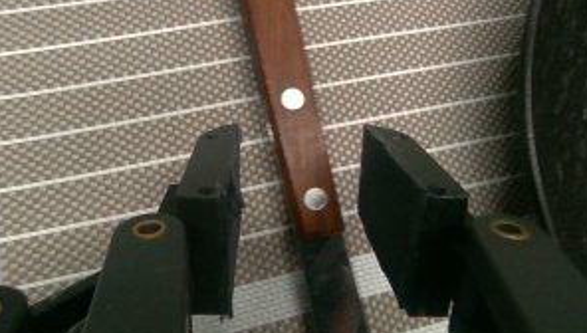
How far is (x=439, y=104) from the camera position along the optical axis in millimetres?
135

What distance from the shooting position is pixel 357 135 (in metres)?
0.129

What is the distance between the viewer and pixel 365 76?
132 millimetres

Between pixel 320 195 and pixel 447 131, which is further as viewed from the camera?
pixel 447 131

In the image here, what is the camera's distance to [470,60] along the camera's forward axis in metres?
0.140

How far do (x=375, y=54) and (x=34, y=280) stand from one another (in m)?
0.115

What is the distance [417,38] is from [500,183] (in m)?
0.051

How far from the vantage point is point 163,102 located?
119 mm

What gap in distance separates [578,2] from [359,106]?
2.64 inches

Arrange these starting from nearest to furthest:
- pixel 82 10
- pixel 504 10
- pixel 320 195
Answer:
pixel 320 195 < pixel 82 10 < pixel 504 10

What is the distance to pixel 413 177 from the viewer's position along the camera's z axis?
7.7 cm

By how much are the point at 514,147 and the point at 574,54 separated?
0.030 meters

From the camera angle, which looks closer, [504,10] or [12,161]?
[12,161]

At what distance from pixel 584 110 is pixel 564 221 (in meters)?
0.035

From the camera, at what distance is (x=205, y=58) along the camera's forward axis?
0.406 ft

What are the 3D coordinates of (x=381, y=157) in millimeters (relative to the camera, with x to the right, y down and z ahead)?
(18, -2, 90)

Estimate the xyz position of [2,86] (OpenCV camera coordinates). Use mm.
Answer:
(-80, -22, 112)

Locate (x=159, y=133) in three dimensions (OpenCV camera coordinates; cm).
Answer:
(-3.8, -0.9, 11.8)

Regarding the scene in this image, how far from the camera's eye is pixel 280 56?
103 mm

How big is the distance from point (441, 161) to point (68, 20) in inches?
4.61

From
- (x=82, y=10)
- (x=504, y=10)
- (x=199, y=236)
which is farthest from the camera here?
(x=504, y=10)

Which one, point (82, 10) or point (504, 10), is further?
point (504, 10)

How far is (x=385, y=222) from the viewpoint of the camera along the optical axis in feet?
0.288
